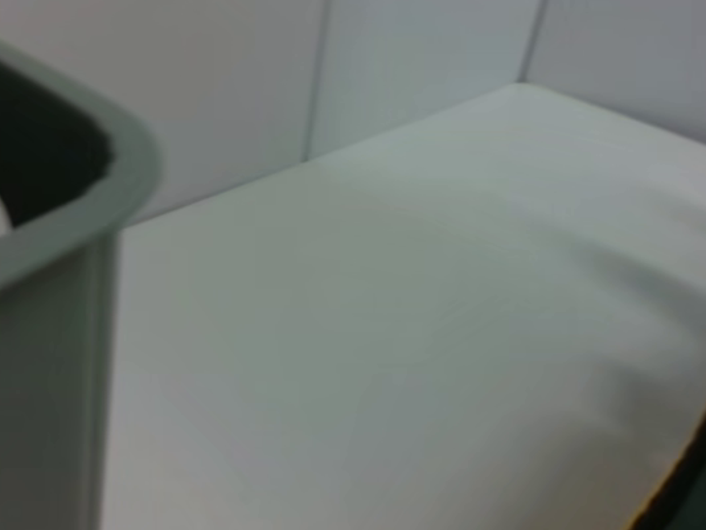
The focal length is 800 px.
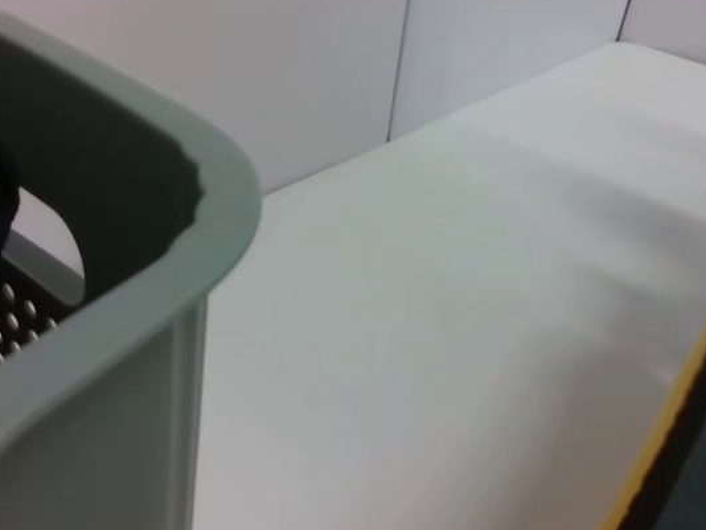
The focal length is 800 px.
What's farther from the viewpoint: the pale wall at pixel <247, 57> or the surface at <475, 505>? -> The pale wall at pixel <247, 57>.
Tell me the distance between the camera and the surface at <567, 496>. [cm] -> 33.0 centimeters.
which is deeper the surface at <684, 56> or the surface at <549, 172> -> The surface at <684, 56>.
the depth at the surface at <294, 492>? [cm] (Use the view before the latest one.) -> 34.3 centimeters.
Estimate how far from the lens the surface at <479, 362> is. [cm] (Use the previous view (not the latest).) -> 44.4 centimeters.
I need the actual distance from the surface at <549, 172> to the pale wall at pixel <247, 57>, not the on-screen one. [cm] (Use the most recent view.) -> 24.5 centimeters.
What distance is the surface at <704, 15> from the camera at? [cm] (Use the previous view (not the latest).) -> 78.4 centimeters.
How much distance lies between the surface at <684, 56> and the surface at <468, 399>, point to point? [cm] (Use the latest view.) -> 56.8 centimeters.
